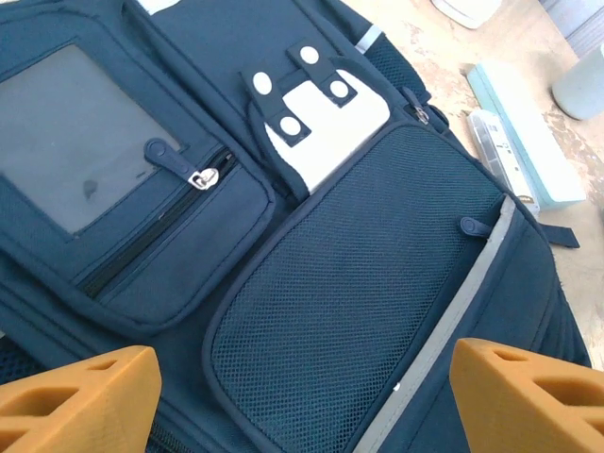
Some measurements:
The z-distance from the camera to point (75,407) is 0.064m.
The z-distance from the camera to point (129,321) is 0.165m.
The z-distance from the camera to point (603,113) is 0.567m.
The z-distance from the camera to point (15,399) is 0.068m.
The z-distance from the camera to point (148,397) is 0.090m.
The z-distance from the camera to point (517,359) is 0.077m.
